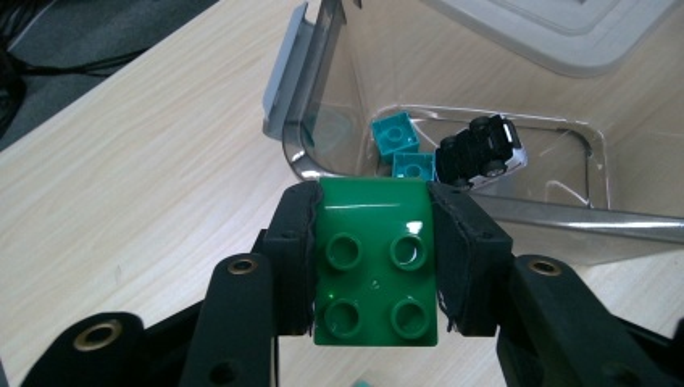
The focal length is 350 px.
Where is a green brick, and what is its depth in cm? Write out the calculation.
Position in the image: (376, 299)
Opposite edges: (375, 179), (375, 345)
Span in pixels = 345 - 179 = 166 px
Real span ≈ 4.6 cm
Depth = focal length × real span / span in pixels = 350 × 4.6 / 166 = 9.7 cm
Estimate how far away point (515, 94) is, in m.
0.316
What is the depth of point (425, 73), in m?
0.339
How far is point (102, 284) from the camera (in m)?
0.301
